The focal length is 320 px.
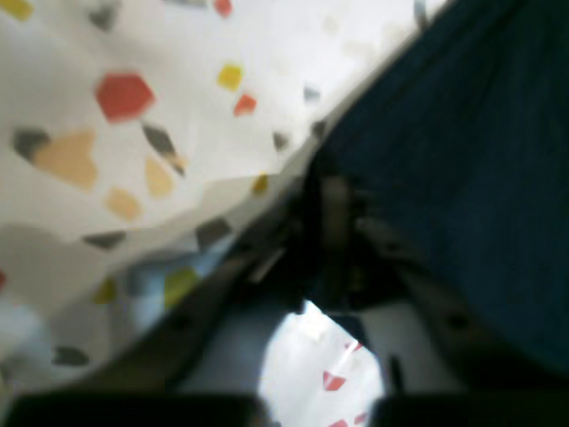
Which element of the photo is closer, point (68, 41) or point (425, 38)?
point (68, 41)

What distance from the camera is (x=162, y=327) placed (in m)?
0.07

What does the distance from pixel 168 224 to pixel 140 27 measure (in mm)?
52

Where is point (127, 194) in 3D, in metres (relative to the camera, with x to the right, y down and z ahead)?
(-0.043, -0.005, 0.094)

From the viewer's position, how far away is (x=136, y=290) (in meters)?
0.10

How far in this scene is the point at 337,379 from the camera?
0.13 m

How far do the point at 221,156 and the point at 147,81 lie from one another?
0.03 meters

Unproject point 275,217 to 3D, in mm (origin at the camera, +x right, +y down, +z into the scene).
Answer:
(-2, 1, 104)

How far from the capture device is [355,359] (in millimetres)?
132

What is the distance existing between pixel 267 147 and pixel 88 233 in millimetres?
55

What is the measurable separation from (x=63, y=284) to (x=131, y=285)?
0.64 inches

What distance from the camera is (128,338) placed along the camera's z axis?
10.2cm

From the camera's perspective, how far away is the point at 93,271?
9.5 centimetres

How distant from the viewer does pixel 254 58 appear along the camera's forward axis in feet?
0.31

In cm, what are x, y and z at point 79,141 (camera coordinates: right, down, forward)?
(-5.1, -1.8, 8.8)

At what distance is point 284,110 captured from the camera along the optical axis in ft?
0.33

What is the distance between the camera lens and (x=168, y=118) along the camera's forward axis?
0.305 feet

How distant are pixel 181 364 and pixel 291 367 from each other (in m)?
0.08
